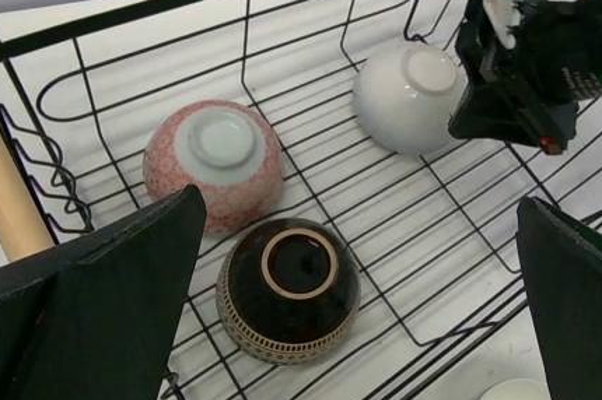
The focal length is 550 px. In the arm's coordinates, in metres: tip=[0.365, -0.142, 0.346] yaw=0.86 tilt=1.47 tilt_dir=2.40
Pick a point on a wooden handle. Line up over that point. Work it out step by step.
Wooden handle: pixel (7, 203)
Spot straight below the gripper: (248, 391)
Gap right in the picture ≈ -0.134 m
Gap up in the picture ≈ 0.043 m
Picture right, in the arm's axes = (cos(yaw), sin(yaw)) = (cos(0.86), sin(0.86)) = (0.652, 0.758)
Picture up, in the arm's axes = (-sin(yaw), cos(yaw)) = (-0.758, 0.652)
Move = gap right · picture right + gap up · picture up = -0.134 · (0.652, 0.758) + 0.043 · (-0.758, 0.652) = (-0.120, -0.074) m
New position = tip + move = (0.365, -0.142) + (-0.120, -0.074) = (0.245, -0.216) m
Length of the move = √((-0.120)² + (-0.074)²) = 0.141 m
Already lined up (within 0.02 m)? 0.141 ≥ 0.02, so no
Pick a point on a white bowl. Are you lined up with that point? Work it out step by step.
White bowl: pixel (408, 88)
Spot straight below the gripper: (248, 391)
Gap right in the picture ≈ 0.101 m
Gap up in the picture ≈ 0.251 m
Picture right, in the arm's axes = (cos(yaw), sin(yaw)) = (cos(0.86), sin(0.86)) = (0.652, 0.758)
Picture up, in the arm's axes = (-sin(yaw), cos(yaw)) = (-0.758, 0.652)
Move = gap right · picture right + gap up · picture up = 0.101 · (0.652, 0.758) + 0.251 · (-0.758, 0.652) = (-0.124, 0.240) m
New position = tip + move = (0.365, -0.142) + (-0.124, 0.240) = (0.241, 0.098) m
Length of the move = √((-0.124)² + 0.240²) = 0.270 m
Lined up (within 0.02 m)? 0.270 ≥ 0.02, so no
